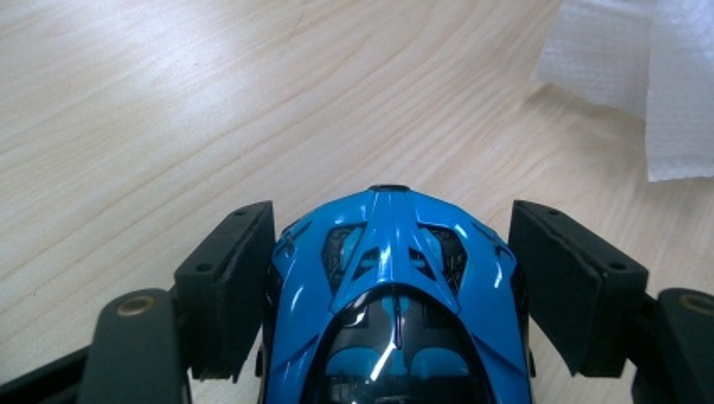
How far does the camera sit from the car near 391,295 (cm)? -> 7.5
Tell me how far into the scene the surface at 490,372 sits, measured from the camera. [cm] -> 7.0
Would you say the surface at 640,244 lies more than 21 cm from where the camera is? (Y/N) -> N
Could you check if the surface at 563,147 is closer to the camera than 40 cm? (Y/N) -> Y
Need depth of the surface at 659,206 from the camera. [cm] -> 15.9
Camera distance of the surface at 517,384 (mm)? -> 70
